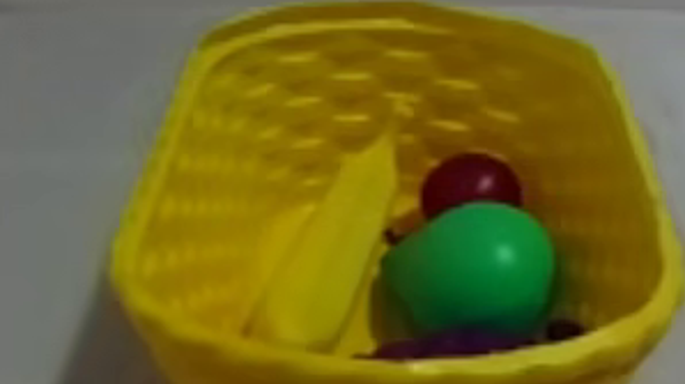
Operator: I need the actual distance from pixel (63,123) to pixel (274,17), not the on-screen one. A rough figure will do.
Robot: 20cm
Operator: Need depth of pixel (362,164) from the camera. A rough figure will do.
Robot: 43cm
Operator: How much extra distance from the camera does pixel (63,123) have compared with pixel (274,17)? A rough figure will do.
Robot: 13cm
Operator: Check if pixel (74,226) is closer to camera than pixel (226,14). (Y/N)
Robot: Y
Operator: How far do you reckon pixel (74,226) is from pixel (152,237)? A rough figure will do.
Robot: 17cm
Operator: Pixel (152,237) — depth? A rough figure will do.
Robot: 30cm
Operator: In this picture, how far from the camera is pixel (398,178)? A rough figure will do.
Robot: 44cm
